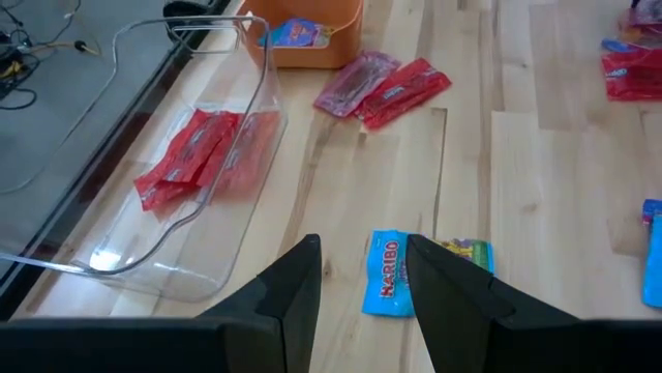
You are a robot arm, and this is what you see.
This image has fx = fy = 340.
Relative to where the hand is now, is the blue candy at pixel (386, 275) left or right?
That's right.
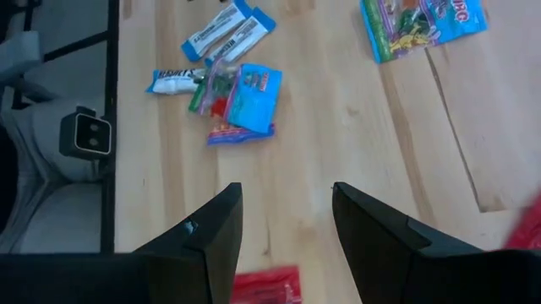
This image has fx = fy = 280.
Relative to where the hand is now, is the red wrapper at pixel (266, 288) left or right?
That's left.
